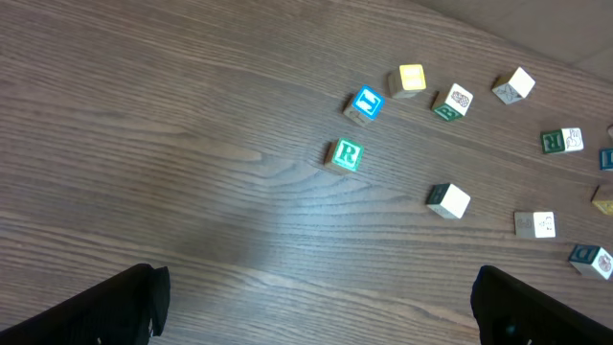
**Reading the photo right to left like a line of Arabic text, do you come to the yellow cube @ <407, 78> before or after the photo's centre?**
before

**Would choosing the green-edged cube @ <346, 151> be an error if the request was for whichever of the green-edged cube @ <346, 151> and the wooden cube @ <447, 200> is further left in the image?**
no

**If the yellow cube @ <407, 78> were moved across to the opposite side of the gripper, which way would it go in the image, right or left?**
left

**Of the wooden cube @ <447, 200> and the green-edged cube @ <346, 151>, how many sit further left in the photo than the green-edged cube @ <346, 151>: none or one?**
none

